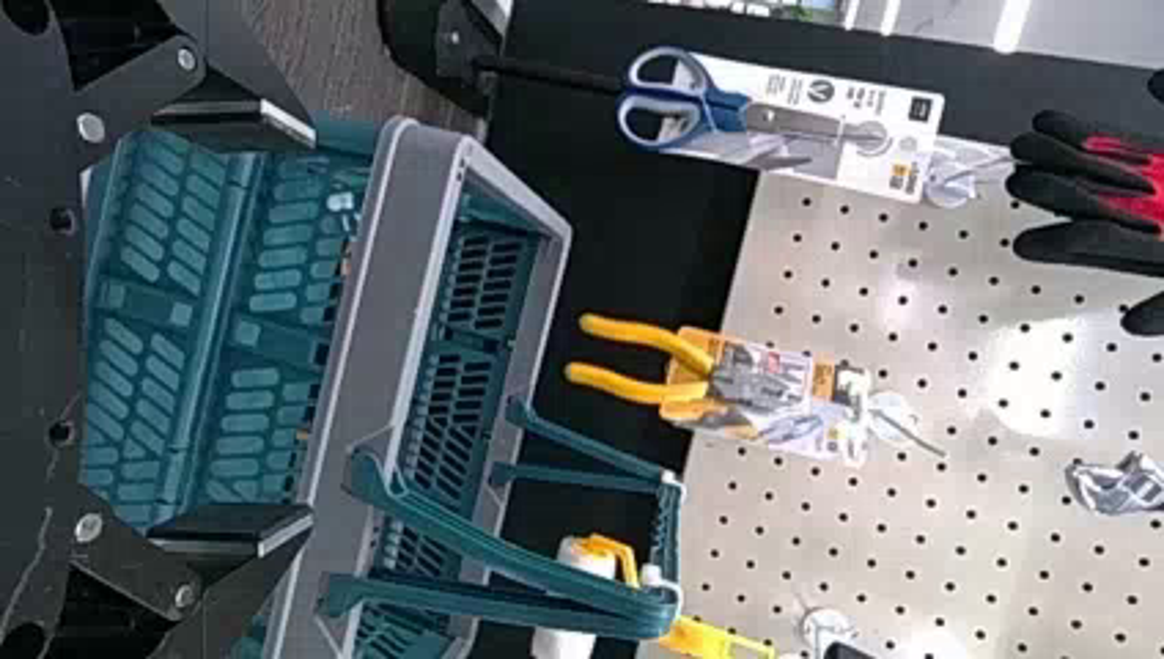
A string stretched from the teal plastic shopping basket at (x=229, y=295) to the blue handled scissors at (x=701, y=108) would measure 12.0 inches.
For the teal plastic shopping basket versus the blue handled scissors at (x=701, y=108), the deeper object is the blue handled scissors.
